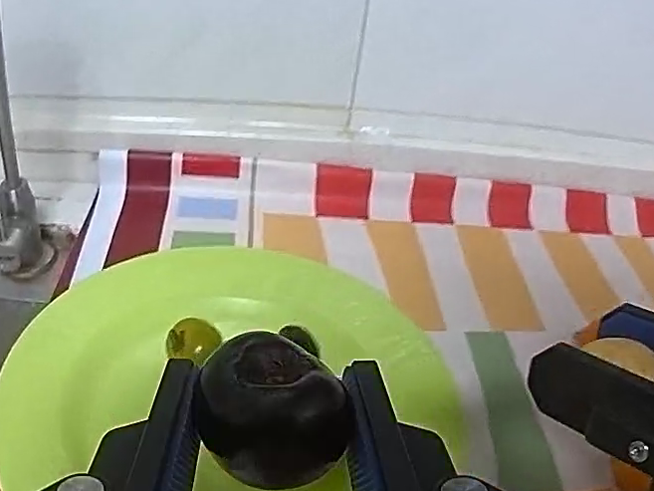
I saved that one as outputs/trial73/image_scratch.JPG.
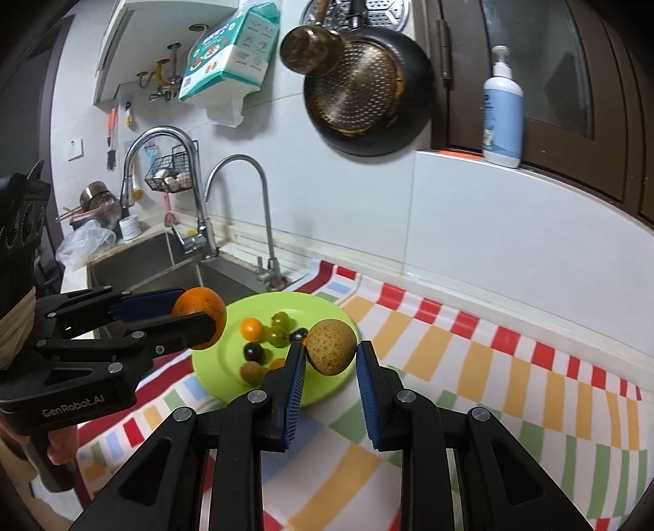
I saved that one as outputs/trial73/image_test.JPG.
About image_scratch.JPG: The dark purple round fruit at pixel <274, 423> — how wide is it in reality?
Approximately 2.6 cm.
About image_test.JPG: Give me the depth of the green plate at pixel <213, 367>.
Approximately 27.4 cm.
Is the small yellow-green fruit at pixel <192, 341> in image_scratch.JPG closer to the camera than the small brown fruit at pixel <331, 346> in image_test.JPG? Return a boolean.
False
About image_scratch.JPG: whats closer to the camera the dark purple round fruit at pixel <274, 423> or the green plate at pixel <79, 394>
The dark purple round fruit.
